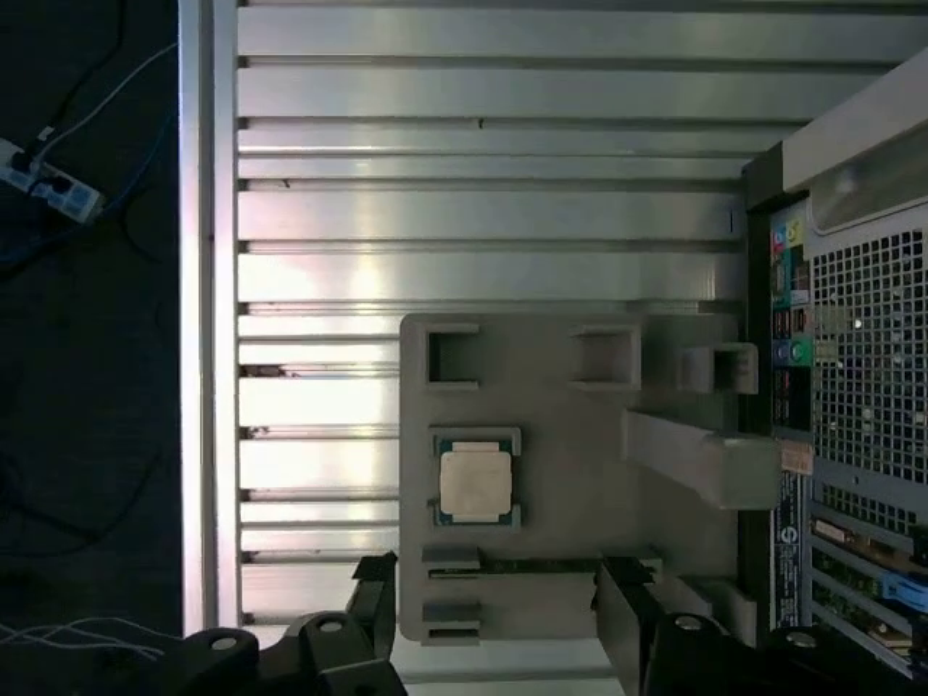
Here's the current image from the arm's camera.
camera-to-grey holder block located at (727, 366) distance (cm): 34.5
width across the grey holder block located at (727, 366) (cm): 4.5
